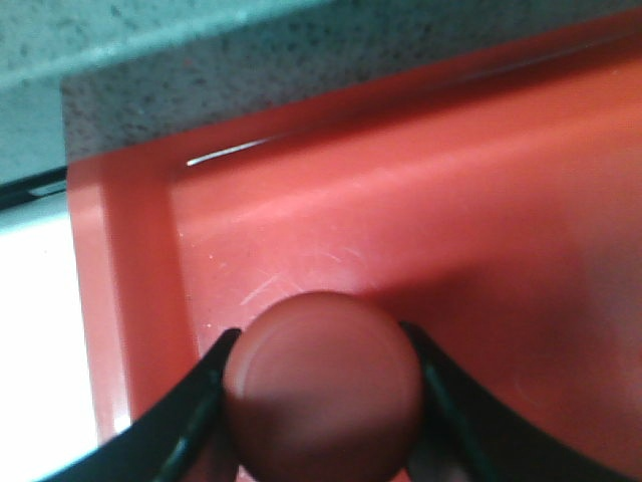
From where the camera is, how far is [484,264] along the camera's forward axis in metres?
0.17

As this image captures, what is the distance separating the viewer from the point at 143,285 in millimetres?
168

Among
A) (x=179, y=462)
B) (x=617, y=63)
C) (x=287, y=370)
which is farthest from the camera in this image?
(x=617, y=63)

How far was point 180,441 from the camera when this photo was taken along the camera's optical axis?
2.77 inches

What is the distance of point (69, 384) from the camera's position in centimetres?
18.6

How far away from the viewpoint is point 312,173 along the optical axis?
0.606ft

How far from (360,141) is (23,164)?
0.11m

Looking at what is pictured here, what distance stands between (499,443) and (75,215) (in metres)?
0.15

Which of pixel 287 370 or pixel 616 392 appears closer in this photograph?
pixel 287 370

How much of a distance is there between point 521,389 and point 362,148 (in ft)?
0.32

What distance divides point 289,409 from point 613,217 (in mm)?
137

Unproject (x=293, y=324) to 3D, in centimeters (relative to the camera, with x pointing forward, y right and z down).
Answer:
(8.9, -0.4, 1.7)

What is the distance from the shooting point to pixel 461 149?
0.18 m

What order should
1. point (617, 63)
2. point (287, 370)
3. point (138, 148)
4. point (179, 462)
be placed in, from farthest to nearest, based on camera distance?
point (617, 63), point (138, 148), point (287, 370), point (179, 462)

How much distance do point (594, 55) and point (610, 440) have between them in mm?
127

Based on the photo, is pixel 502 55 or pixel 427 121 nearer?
pixel 502 55

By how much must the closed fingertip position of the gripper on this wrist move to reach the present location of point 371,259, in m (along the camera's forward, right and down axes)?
(0.059, 0.016, -0.021)

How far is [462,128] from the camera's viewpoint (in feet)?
0.59

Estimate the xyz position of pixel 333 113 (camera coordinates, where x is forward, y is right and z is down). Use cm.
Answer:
(17.2, 0.5, -4.0)

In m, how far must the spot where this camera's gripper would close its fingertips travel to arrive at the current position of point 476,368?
0.07

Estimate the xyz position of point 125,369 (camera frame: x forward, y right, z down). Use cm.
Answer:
(15.2, -5.9, 4.3)

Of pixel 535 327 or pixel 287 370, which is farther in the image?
pixel 535 327

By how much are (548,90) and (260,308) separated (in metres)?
0.13

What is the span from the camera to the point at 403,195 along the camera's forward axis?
178 mm

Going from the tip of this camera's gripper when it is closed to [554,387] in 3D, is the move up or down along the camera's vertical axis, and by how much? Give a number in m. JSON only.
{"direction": "down", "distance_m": 0.018}

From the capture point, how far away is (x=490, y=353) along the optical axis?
6.44 inches

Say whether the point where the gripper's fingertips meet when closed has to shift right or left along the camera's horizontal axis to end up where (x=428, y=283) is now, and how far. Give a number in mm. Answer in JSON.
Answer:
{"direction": "right", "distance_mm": 35}
